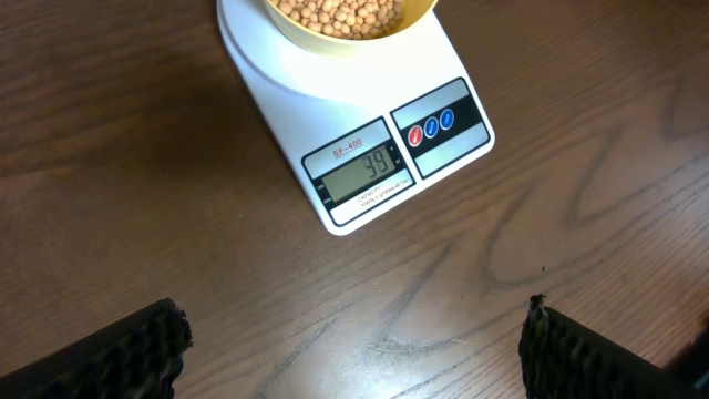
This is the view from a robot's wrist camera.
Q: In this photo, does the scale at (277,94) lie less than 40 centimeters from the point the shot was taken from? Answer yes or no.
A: Yes.
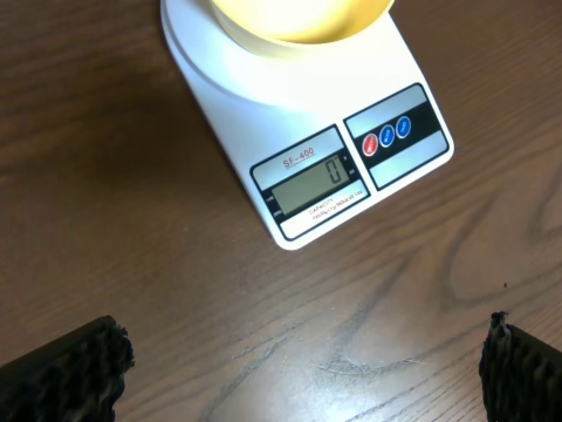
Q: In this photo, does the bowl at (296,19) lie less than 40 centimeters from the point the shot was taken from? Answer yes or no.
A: Yes.
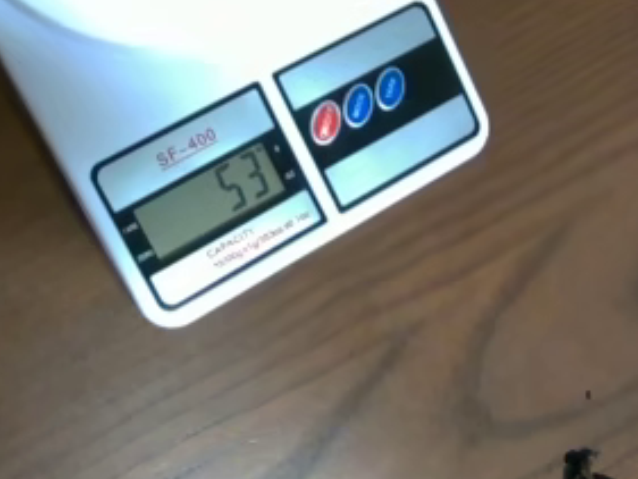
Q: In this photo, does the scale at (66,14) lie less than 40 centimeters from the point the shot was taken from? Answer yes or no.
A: Yes.
